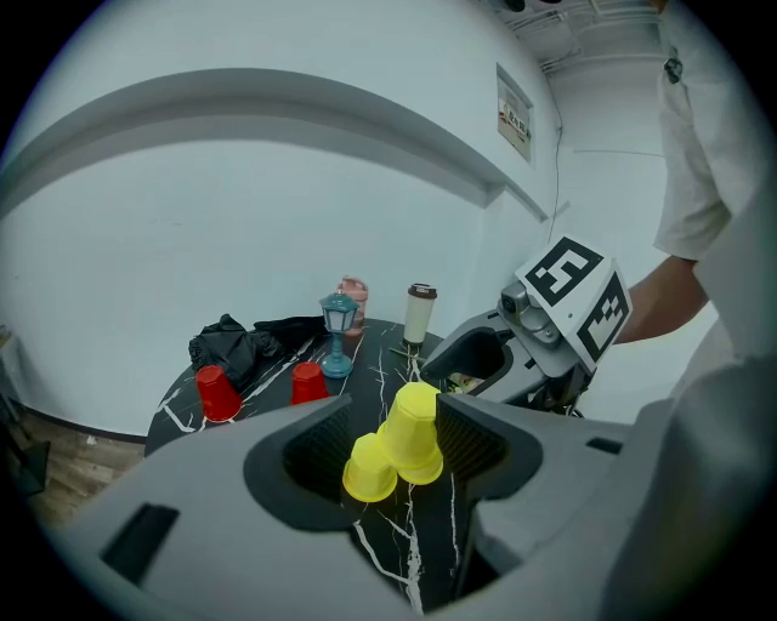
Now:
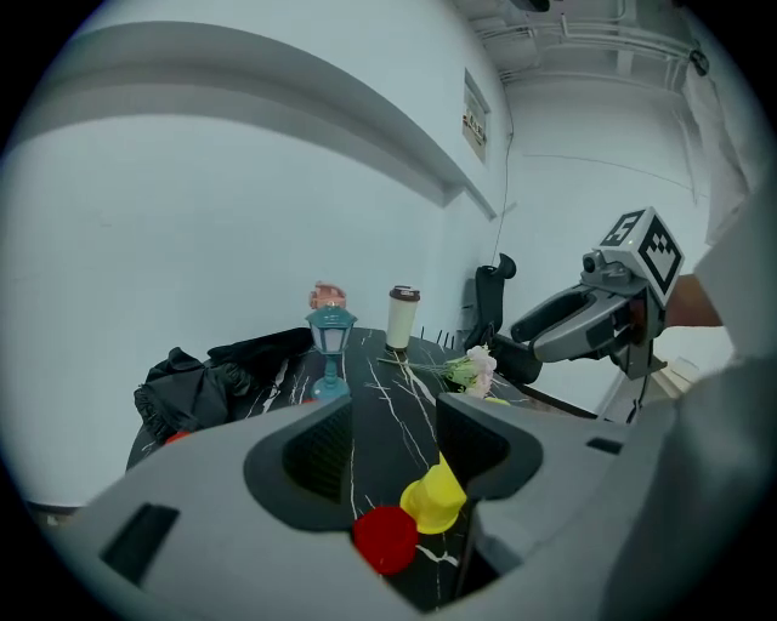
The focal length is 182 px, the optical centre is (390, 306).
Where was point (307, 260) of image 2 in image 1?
[343, 257]
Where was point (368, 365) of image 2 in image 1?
[378, 352]
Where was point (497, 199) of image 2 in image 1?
[546, 199]
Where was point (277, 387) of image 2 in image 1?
[297, 356]
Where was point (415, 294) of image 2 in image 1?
[431, 291]
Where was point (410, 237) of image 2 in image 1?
[447, 238]
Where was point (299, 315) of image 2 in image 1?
hidden
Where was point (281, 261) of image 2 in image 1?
[319, 257]
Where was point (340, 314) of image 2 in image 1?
[344, 300]
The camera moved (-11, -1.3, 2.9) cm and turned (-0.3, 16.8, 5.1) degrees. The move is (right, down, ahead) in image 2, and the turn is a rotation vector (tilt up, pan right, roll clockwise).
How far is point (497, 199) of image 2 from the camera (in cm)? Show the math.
Match in image 1: (546, 199)
Lens distortion: too large to triangulate
Estimated depth ≈ 119.9 cm
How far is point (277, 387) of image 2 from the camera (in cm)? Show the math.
Match in image 1: (297, 356)
Lens distortion: too large to triangulate
Estimated depth ≈ 31.7 cm
